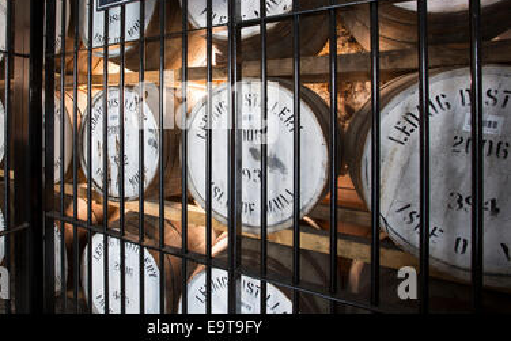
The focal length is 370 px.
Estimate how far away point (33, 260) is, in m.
1.829
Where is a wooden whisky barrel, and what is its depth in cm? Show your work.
Position in the image: (253, 152)
Edges: (188, 177), (328, 131)
Size in the image = √((328 − 188)² + (177 − 131)²) = 147 px
Actual size ≈ 54.0 cm
Depth = focal length × actual size ÷ size in the image = 370 × 54.0 ÷ 147 = 135.9 cm
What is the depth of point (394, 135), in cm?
117.5
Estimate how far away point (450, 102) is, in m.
1.102
